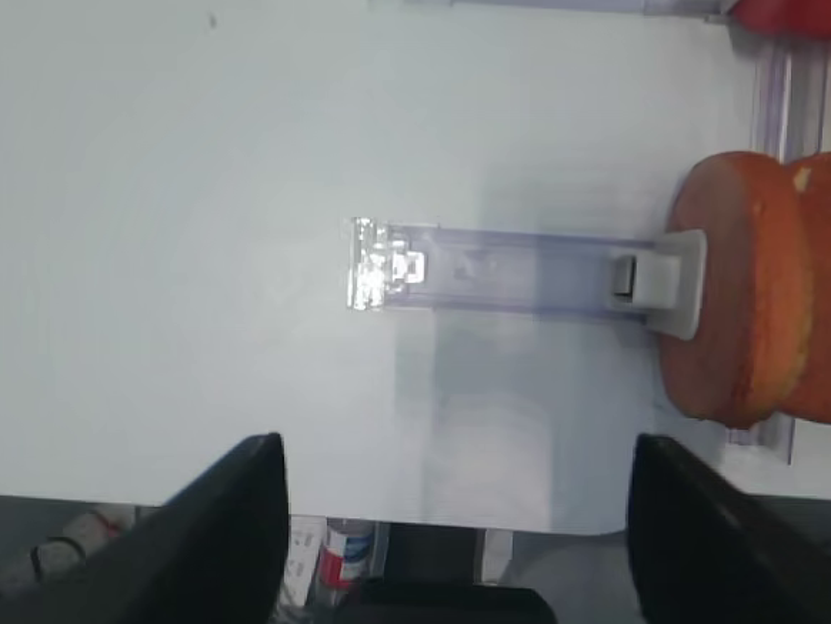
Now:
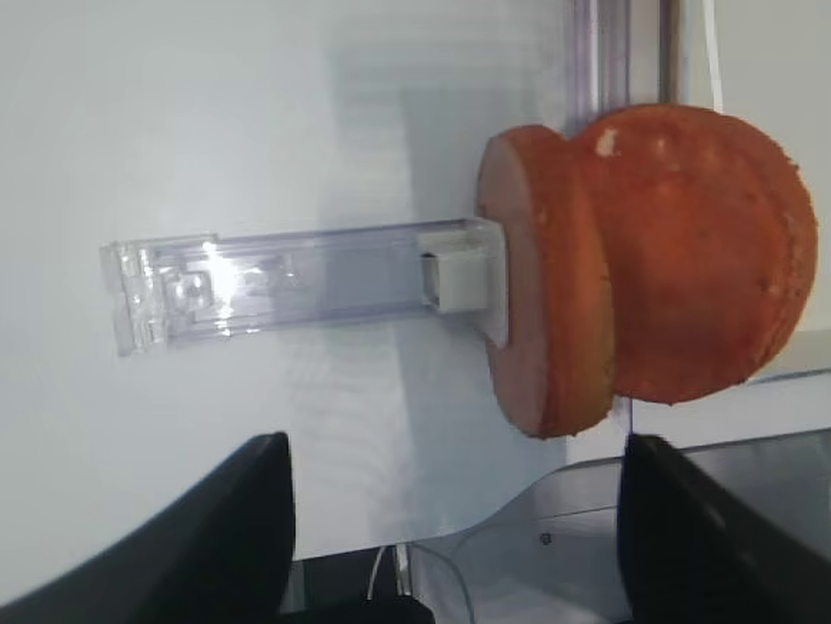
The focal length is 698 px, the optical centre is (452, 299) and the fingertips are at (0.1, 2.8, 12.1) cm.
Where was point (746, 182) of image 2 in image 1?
out of view
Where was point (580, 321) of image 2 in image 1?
[784, 299]
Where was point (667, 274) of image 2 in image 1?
out of view
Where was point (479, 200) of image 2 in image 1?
[671, 222]
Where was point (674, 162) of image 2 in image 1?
out of view
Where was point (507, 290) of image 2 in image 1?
[702, 285]
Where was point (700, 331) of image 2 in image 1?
out of view
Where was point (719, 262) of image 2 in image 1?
out of view
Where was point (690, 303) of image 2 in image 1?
out of view
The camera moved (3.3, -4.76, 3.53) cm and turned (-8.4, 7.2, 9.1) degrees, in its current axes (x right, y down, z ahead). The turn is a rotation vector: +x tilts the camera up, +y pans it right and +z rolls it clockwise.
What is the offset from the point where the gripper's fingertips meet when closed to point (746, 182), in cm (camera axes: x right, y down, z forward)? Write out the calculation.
In image 1: out of view, so can't triangulate
Estimated depth ≈ 19.3 cm
Right of the camera = (x − centre x) × depth / focal length = (746 − 452) × 19.3 / 698 = 8.1 cm
Down from the camera = (y − centre y) × depth / focal length = (182 − 299) × 19.3 / 698 = -3.2 cm
From the fingertips = (right, down, depth) − fingertips = (8.1, -3.2, 19.3) − (0.1, 2.8, 12.1) = (8.0, -6.0, 7.2) cm
If I closed now, would that point be between the fingertips? no
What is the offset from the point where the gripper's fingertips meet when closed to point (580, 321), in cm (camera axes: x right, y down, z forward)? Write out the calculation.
In image 1: (784, 299)
Lens distortion: small
With the camera's turn undone = (784, 299) rotated by (8.4, -7.2, -9.1) degrees = (675, 155)
Shift in y = 155 − 321 = -166 px
Pixels from centre = 155 − 299 = -144 px
Depth = (focal length × move down − pixels from centre × move ahead) / shift = (698 × (-4.76) − (-144) × 3.53) / (-166) = (-3322.48 − (-508.32)) / (-166) = -2814.16 / (-166) = 17.0 cm
Right of the camera = (x − centre x) × depth / focal length = (580 − 452) × 17.0 / 698 = 3.1 cm
Down from the camera = (y − centre y) × depth / focal length = (321 − 299) × 17.0 / 698 = 0.5 cm
From the fingertips = (right, down, depth) − fingertips = (3.1, 0.5, 17.0) − (0.1, 2.8, 12.1) = (3.0, -2.3, 4.9) cm
If I closed now, would that point be between the fingertips? no
